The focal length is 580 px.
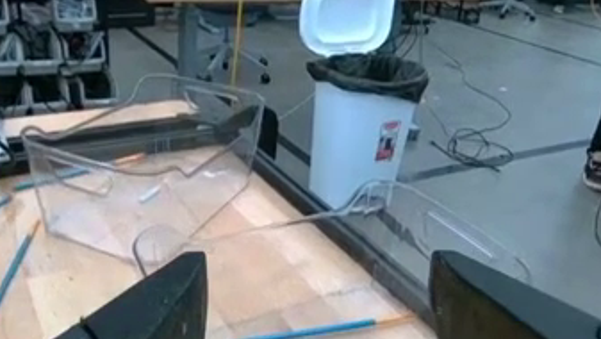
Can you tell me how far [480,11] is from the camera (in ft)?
20.305

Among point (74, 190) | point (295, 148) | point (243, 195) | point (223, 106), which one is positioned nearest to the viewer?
point (74, 190)

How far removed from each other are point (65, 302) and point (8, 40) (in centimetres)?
190.6

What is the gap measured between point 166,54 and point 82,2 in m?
1.633

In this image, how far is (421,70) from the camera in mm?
2310

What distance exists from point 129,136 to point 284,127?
2342mm

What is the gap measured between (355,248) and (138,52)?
352.6cm

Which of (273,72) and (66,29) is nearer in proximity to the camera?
(66,29)

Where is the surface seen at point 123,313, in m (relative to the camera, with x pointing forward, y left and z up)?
(0.076, 0.024, -0.019)

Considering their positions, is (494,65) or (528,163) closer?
(528,163)

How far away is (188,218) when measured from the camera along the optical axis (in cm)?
63.4

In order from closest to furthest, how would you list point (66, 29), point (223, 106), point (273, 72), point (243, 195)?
1. point (243, 195)
2. point (223, 106)
3. point (66, 29)
4. point (273, 72)

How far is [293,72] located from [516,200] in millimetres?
1798

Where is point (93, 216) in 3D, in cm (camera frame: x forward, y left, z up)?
(55.3, 20.4, -4.6)

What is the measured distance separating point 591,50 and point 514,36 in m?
0.657

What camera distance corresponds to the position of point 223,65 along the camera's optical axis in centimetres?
350.9

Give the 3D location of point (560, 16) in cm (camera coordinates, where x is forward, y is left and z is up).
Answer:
(623.2, -271.9, 160.1)

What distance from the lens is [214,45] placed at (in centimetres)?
330.6

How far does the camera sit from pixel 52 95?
2299 mm

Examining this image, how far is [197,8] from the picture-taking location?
279.1 cm

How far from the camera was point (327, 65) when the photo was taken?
2.268m

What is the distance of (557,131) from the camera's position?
3.535m

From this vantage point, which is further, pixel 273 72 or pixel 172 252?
pixel 273 72
